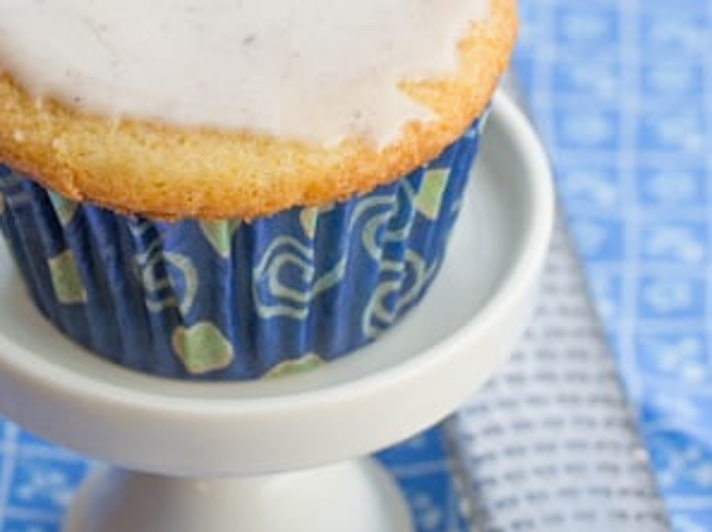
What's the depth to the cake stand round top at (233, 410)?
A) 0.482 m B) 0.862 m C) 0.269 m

A) 0.482 m

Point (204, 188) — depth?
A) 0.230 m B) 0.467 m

B) 0.467 m

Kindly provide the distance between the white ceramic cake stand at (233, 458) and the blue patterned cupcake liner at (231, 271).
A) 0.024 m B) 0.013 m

A) 0.024 m

